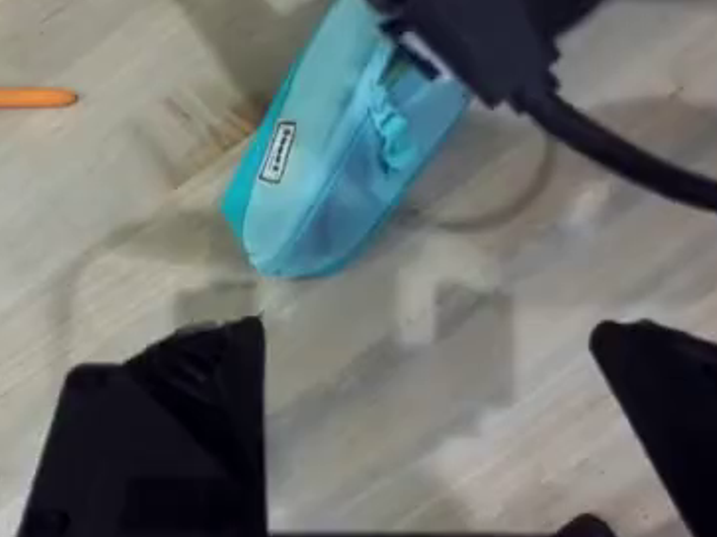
From where the picture was taken, the surface at (480,447) is about 17 in away.
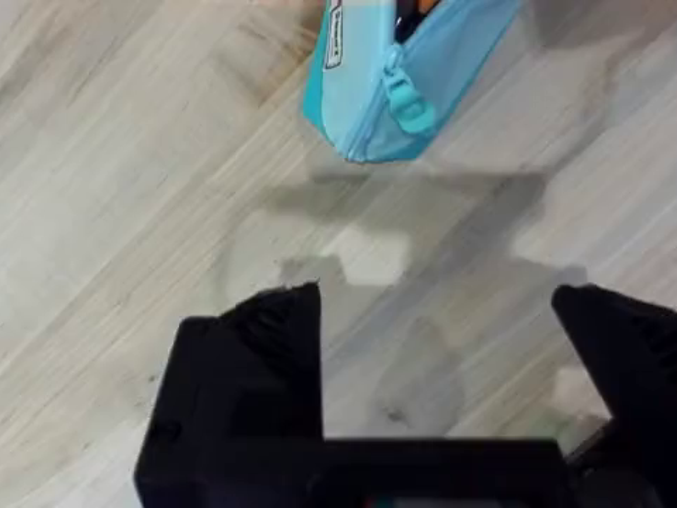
From where the picture was taken, the surface at (611,198) is about 12 in away.
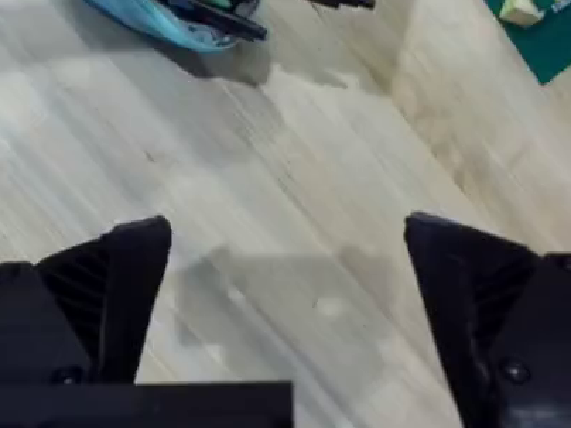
From where the picture was taken, the surface at (324,31) is about 19 in away.
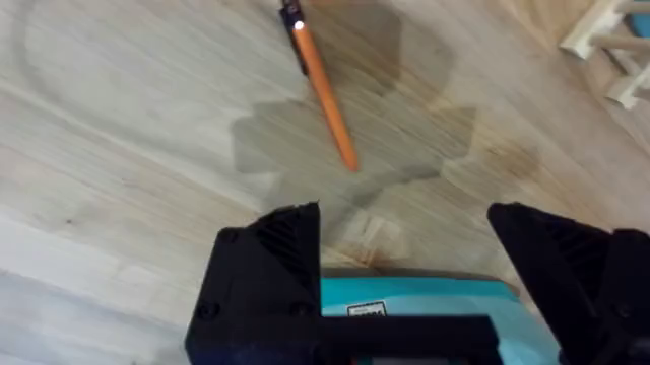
From where the picture was taken, the surface at (528,146) is about 12 in away.
